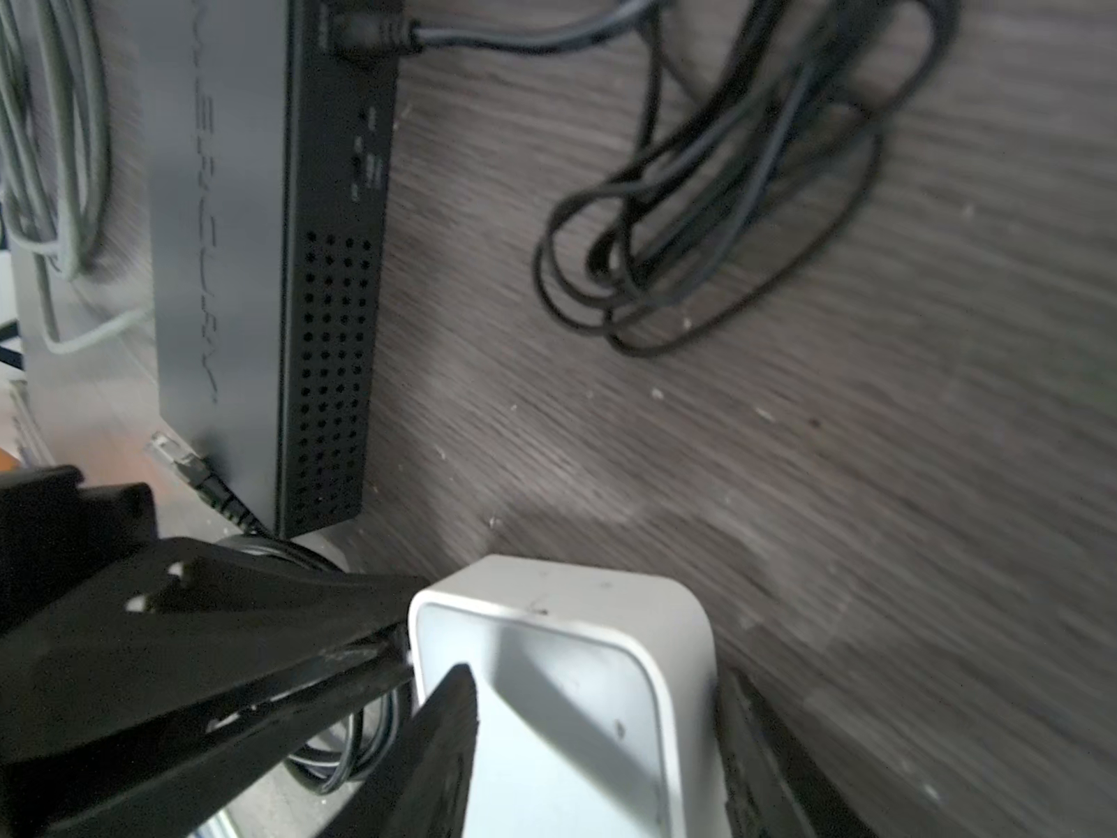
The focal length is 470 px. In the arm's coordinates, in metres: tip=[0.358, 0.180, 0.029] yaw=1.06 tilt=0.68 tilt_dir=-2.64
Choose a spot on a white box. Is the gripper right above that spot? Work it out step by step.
White box: at (570, 654)
Going straight down, the gripper lands at: (591, 691)
Gap right in the image ≈ 0.000 m
Gap up in the image ≈ 0.010 m
Image right, in the arm's axes = (cos(yaw), sin(yaw)) = (cos(1.06), sin(1.06)) = (0.489, 0.872)
Image up, in the arm's axes = (-sin(yaw), cos(yaw)) = (-0.872, 0.489)
Move = gap right × image right + gap up × image up = 0.000 × (0.489, 0.872) + 0.010 × (-0.872, 0.489) = (-0.009, 0.005) m
Goal = tip + move = (0.358, 0.180) + (-0.009, 0.005) = (0.349, 0.185) m
Distance to move = √((-0.009)² + 0.005²) = 0.010 m
Lined up (within 0.02 m)? 0.010 < 0.02, so yes
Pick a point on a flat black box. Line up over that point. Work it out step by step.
Flat black box: at (243, 255)
Going straight down, the gripper lands at: (591, 691)
Gap right in the image ≈ -0.111 m
Gap up in the image ≈ 0.089 m
Image right, in the arm's axes = (cos(yaw), sin(yaw)) = (cos(1.06), sin(1.06)) = (0.489, 0.872)
Image up, in the arm's axes = (-sin(yaw), cos(yaw)) = (-0.872, 0.489)
Move = gap right × image right + gap up × image up = -0.111 × (0.489, 0.872) + 0.089 × (-0.872, 0.489) = (-0.132, -0.053) m
Goal = tip + move = (0.358, 0.180) + (-0.132, -0.053) = (0.226, 0.127) m
Distance to move = √((-0.132)² + (-0.053)²) = 0.142 m
Lined up to begin with (within 0.02 m)? 0.142 ≥ 0.02, so no
